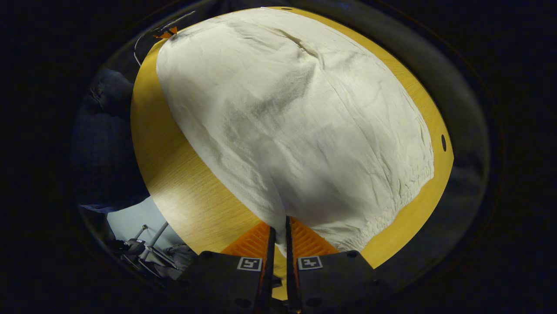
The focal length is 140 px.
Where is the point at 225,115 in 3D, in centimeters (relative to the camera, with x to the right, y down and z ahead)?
(-5.3, -5.1, 12.5)

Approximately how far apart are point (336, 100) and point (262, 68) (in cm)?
9.5

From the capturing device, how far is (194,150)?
134mm

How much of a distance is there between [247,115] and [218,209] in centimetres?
11.8

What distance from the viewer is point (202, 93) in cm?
12.3

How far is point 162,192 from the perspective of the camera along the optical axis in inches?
5.26

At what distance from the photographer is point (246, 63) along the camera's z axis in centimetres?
12.7

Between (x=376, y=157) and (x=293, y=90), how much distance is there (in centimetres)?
12.8

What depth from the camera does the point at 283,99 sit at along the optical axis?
0.128 meters

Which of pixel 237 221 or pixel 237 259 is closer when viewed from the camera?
pixel 237 259

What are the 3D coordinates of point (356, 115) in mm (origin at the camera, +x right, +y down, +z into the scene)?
(88, -58, 134)

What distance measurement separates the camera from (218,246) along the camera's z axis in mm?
136

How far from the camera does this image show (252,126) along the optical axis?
128 mm

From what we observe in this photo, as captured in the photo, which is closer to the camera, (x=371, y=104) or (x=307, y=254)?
(x=307, y=254)

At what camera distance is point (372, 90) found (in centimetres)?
13.8

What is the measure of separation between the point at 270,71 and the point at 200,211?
7.84 inches

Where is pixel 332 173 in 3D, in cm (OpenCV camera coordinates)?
(5.4, 1.4, 13.4)

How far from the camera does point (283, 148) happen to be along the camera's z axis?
0.131 meters

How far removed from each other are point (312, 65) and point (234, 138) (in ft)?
0.446

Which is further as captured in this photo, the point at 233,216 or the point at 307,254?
the point at 233,216

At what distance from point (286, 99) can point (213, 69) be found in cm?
10.6
